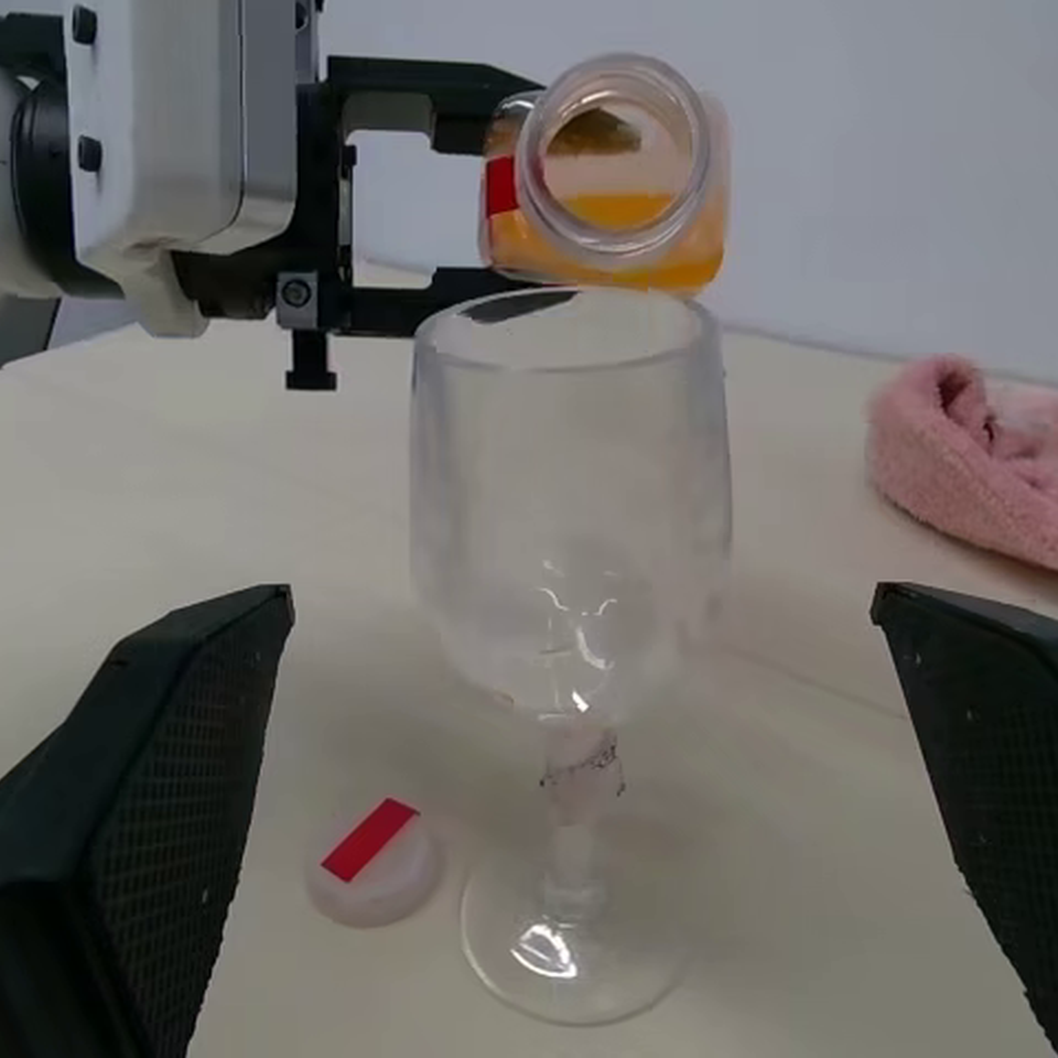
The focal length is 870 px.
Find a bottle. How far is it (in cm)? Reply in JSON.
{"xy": [607, 166], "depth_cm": 17.3}
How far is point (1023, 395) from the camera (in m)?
0.385
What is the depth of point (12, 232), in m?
0.187
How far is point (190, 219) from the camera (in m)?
0.137
